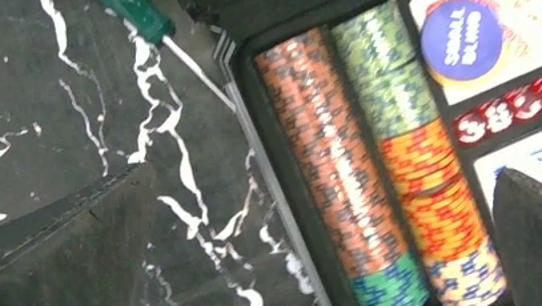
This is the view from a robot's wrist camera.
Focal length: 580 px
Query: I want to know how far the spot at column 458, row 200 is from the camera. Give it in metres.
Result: Estimated at 0.314 m.
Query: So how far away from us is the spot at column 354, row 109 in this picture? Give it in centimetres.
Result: It's about 32.0 cm away.
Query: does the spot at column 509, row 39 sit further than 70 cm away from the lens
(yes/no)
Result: No
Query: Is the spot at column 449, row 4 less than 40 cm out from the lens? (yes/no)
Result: Yes
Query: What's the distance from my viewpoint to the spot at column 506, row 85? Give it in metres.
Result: 0.328 m or so.
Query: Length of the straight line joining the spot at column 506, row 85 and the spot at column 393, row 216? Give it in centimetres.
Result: The distance is about 10.3 cm.
